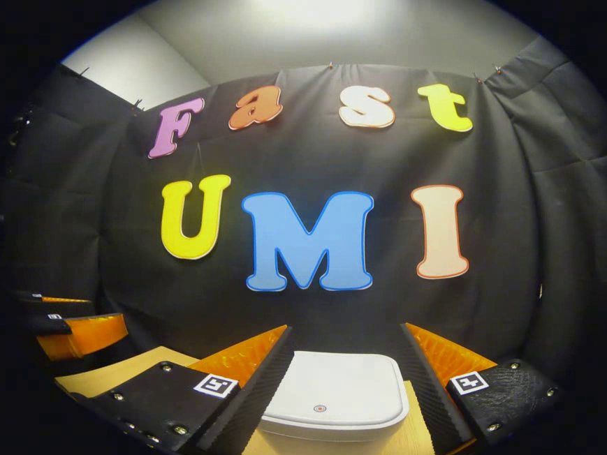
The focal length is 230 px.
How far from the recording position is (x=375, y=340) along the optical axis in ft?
1.719

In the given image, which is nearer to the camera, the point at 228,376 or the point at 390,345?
the point at 228,376

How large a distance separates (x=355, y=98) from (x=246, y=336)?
3.083 ft

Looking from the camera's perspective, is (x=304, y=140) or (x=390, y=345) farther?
(x=304, y=140)

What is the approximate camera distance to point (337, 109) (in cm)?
64.4

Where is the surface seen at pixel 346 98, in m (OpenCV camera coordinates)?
(0.120, -0.510, 0.645)

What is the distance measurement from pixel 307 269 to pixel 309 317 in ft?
0.493

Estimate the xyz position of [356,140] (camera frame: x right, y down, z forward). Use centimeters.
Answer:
(14.7, -29.6, 60.9)

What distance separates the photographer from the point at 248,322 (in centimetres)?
59.5

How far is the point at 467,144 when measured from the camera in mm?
535

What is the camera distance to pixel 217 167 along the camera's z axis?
68.0 centimetres

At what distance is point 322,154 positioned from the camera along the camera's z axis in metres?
0.621

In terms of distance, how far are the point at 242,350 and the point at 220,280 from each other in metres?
0.566

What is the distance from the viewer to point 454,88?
574 millimetres

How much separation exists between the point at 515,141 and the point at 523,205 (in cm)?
29.4

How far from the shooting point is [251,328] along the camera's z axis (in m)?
0.592

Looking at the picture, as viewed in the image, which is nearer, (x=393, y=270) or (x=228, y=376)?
(x=228, y=376)
